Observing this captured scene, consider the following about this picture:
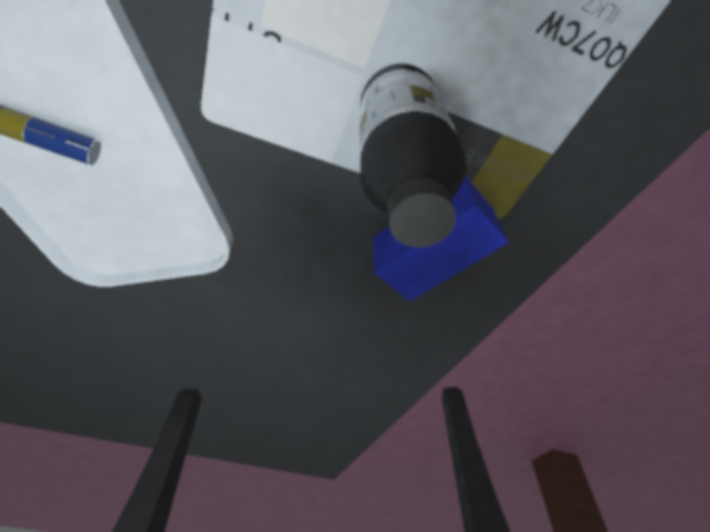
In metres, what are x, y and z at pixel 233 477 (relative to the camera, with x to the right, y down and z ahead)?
(-0.765, 1.333, 2.494)

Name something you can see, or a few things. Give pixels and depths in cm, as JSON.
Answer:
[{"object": "battery", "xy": [49, 136], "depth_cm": 28.4}, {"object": "tray", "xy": [136, 162], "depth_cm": 31.8}, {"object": "bottle", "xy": [409, 154], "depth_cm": 18.8}, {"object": "block", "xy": [445, 255], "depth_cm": 32.0}]

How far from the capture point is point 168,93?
28.5 centimetres

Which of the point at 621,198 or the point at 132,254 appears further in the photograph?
the point at 132,254

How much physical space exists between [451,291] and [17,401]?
25.12 inches

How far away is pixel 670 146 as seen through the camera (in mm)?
308

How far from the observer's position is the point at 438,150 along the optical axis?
190 millimetres

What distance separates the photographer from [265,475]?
2475 mm

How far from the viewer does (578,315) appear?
1.44m

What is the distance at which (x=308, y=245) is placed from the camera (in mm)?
378

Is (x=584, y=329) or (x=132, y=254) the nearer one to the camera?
(x=132, y=254)

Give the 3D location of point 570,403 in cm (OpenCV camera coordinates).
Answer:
(101.5, 65.0, 186.2)

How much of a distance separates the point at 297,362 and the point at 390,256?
0.796 ft

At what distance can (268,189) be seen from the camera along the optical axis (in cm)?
33.7

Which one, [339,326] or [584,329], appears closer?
[339,326]

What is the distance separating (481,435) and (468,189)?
6.904ft

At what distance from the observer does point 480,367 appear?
1.67m

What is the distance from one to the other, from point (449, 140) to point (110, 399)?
60.7cm
